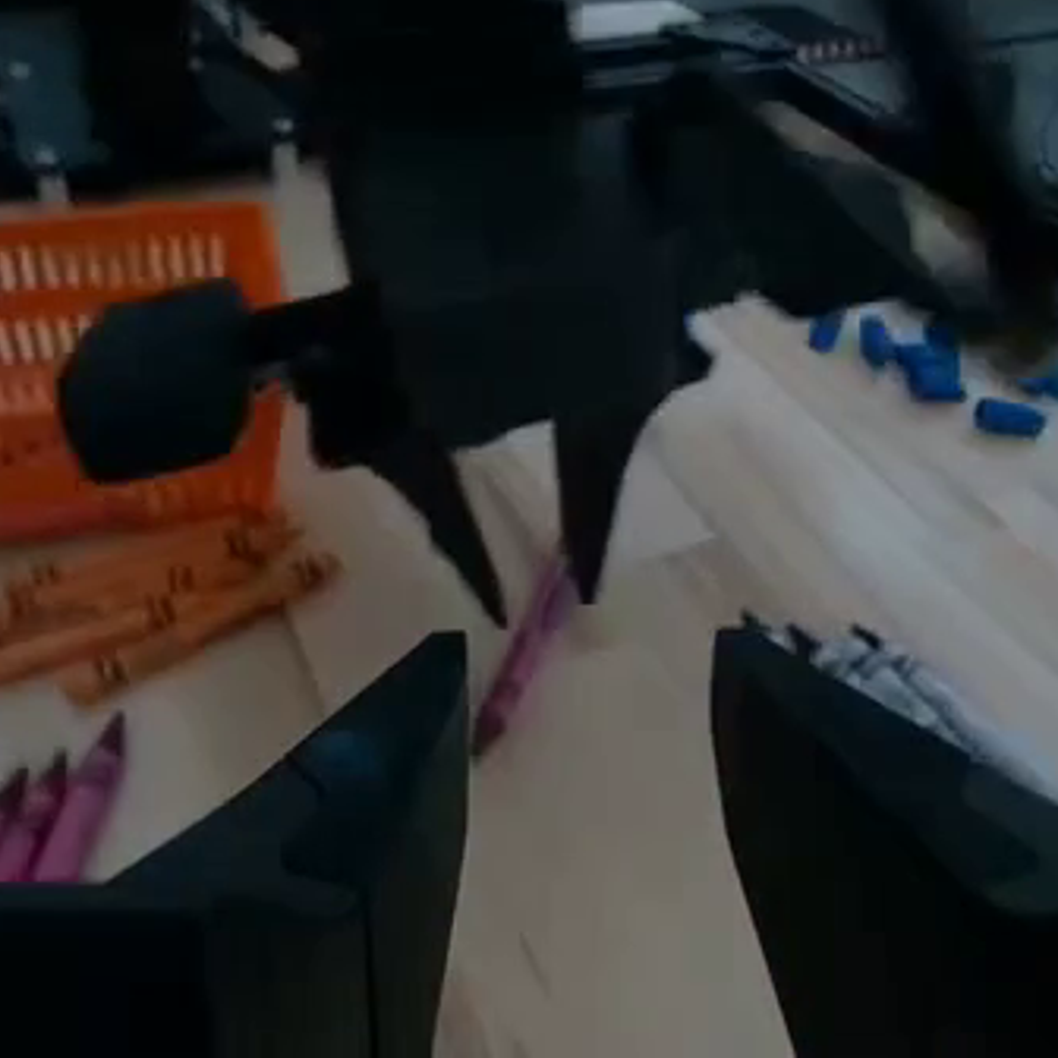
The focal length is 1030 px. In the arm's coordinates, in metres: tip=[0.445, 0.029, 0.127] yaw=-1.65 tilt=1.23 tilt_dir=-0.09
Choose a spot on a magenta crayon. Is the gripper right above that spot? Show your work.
Magenta crayon: pixel (524, 650)
Spot straight below the gripper: below the image
Error right in the image ≈ 0.005 m
Error up in the image ≈ 0.117 m
Image right, in the arm's axes = (cos(yaw), sin(yaw)) = (cos(-1.65), sin(-1.65)) = (-0.079, -0.997)
Image up, in the arm's axes = (-sin(yaw), cos(yaw)) = (0.997, -0.079)
Move = error right * image right + error up * image up = 0.005 * (-0.079, -0.997) + 0.117 * (0.997, -0.079) = (0.116, -0.014) m
Goal = tip + move = (0.445, 0.029) + (0.116, -0.014) = (0.561, 0.015) m
Distance to move = sqrt(0.116^2 + (-0.014)^2) = 0.117 m
Lined up (within 0.02 m)? 0.117 >= 0.02, so no
